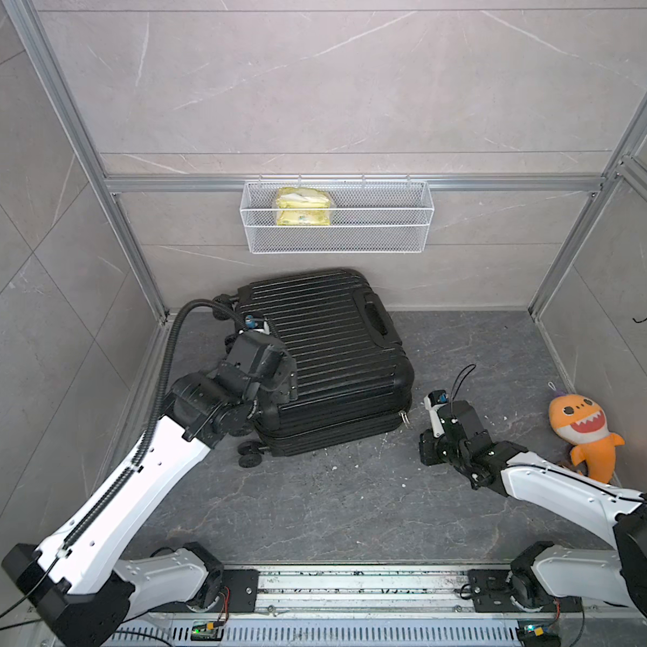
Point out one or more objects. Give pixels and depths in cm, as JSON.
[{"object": "yellow packet in basket", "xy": [295, 207], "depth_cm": 89.0}, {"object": "white wire mesh basket", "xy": [364, 215], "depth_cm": 91.4}]
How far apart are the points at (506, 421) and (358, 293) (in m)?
0.491
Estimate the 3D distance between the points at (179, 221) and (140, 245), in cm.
14.7
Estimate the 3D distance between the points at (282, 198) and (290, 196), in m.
0.029
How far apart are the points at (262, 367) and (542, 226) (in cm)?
90.3
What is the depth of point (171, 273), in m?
1.168
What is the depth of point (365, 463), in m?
0.915
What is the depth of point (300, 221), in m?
0.881
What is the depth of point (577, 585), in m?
0.565
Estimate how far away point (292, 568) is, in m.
0.788
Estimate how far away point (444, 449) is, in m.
0.762
